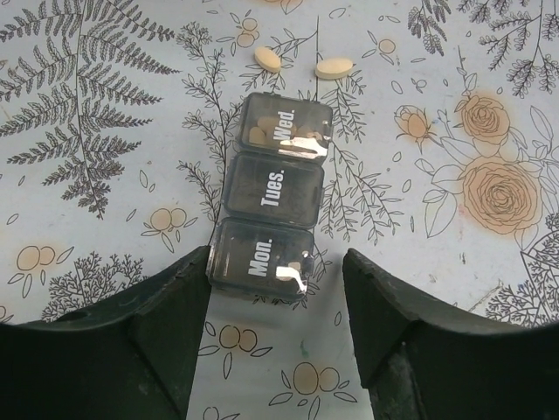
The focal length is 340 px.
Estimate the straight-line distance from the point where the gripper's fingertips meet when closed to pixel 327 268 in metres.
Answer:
0.024

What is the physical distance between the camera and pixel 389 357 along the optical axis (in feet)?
0.282

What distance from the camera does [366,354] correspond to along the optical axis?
0.110m

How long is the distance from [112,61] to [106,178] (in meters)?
0.064

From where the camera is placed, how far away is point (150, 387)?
8.0 centimetres

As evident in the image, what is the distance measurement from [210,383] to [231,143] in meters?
0.109

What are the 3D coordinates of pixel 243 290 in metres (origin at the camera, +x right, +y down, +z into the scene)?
(-0.014, 0.029, 0.130)

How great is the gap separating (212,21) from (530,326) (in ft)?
0.719

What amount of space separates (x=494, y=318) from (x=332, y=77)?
0.139m

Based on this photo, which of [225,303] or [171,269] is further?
[225,303]

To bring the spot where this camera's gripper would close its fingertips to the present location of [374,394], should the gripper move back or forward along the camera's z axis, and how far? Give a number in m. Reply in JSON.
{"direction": "back", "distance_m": 0.050}

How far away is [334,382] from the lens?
0.472 ft

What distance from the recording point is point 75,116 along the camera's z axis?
167 millimetres

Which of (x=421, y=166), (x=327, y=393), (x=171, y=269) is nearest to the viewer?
(x=171, y=269)

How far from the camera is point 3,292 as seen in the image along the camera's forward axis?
0.146 meters

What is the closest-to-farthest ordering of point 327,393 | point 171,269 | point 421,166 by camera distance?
point 171,269 → point 327,393 → point 421,166

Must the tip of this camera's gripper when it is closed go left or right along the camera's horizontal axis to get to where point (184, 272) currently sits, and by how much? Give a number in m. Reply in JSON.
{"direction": "left", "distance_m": 0.029}

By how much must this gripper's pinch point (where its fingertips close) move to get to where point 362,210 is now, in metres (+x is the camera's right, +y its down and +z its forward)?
(0.041, -0.021, 0.013)

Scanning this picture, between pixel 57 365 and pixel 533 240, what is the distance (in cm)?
19.3

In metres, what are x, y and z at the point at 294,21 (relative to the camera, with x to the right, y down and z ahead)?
(0.008, -0.106, 0.187)

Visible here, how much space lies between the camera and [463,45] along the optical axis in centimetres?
18.8

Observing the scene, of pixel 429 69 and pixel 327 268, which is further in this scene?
pixel 429 69

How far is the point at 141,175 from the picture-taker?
0.162 meters

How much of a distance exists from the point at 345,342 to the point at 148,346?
3.73 inches

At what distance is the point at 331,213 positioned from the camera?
0.162 meters

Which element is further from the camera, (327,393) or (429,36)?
(429,36)

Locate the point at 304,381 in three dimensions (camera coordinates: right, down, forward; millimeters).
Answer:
(10, 71, 144)
